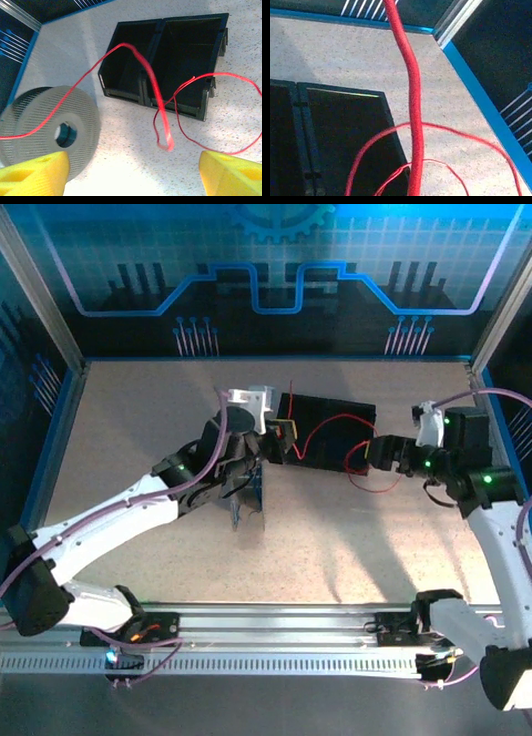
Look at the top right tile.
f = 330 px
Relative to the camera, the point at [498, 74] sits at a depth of 0.75 metres.
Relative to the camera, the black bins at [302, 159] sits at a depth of 0.33 metres.
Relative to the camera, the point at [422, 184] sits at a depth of 0.49 metres.
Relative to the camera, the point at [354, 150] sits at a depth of 0.47 metres.
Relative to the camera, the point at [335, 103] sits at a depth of 0.43 metres.
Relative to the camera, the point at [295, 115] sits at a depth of 0.36 metres.
